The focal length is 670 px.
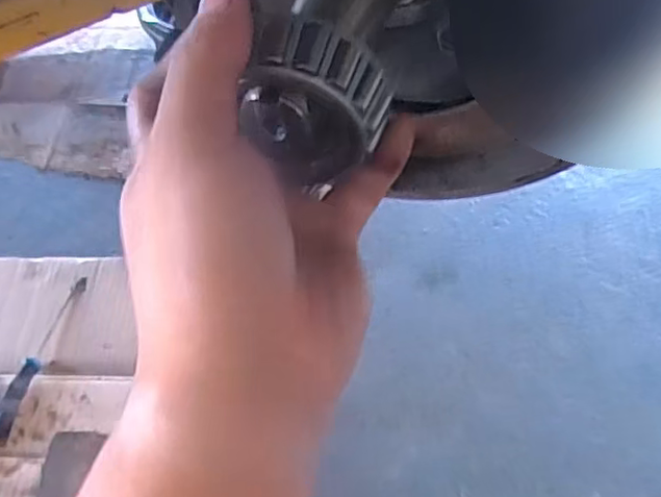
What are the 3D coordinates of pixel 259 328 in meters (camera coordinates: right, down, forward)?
(-0.019, 0.022, 0.183)

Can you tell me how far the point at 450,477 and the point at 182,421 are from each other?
0.59 m

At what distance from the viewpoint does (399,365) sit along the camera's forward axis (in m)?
0.81

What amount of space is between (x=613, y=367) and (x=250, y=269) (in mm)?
707

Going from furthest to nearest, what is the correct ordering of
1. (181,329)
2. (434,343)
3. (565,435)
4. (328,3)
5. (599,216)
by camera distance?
(599,216) → (434,343) → (565,435) → (328,3) → (181,329)

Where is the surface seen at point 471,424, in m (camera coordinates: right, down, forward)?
(0.152, 0.191, 0.738)

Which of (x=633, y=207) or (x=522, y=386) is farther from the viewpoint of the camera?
(x=633, y=207)

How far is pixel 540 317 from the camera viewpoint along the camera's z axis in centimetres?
82.9

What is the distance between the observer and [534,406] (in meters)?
0.75

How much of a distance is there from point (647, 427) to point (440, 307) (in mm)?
258

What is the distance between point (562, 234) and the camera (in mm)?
904

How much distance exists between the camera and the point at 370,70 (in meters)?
0.22

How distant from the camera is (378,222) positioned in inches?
37.51

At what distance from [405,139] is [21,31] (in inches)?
21.51

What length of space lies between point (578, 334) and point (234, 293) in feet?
2.34

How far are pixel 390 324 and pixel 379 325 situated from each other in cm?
1.5

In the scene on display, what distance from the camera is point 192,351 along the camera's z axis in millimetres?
180

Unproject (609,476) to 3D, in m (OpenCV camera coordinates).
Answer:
(0.287, 0.234, 0.706)

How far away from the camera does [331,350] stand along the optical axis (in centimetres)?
20.1

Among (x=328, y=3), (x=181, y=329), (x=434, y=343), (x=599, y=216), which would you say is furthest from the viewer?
(x=599, y=216)

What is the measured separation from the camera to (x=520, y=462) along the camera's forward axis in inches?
28.16

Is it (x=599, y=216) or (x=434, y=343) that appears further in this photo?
(x=599, y=216)
